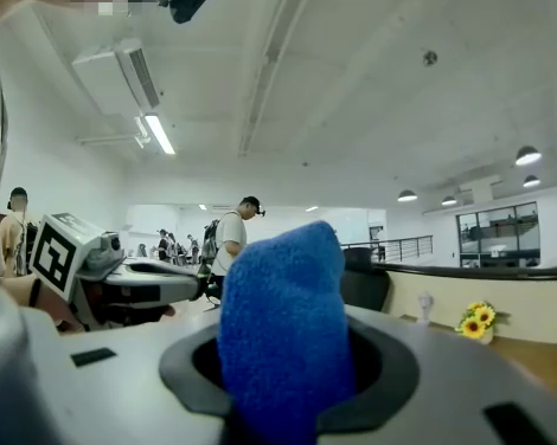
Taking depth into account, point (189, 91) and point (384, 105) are 10.9 feet apart.
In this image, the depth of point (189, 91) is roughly 7.3 feet.
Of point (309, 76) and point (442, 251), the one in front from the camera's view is point (309, 76).
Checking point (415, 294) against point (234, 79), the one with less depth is point (415, 294).
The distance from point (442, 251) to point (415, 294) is 23.0 feet.
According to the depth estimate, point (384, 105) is 8.2 feet from the camera.
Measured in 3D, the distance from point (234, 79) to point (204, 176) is 7.9 feet.
